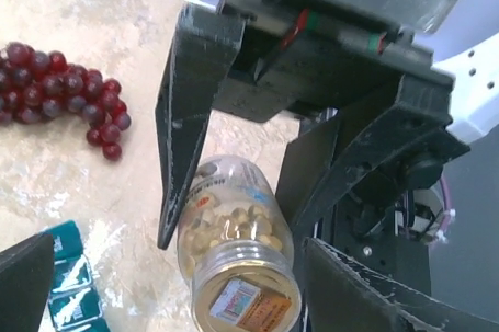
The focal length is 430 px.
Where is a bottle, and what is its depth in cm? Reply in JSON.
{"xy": [235, 240], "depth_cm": 16.0}
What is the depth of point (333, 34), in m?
0.143
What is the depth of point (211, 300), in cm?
15.1
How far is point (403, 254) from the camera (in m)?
0.457
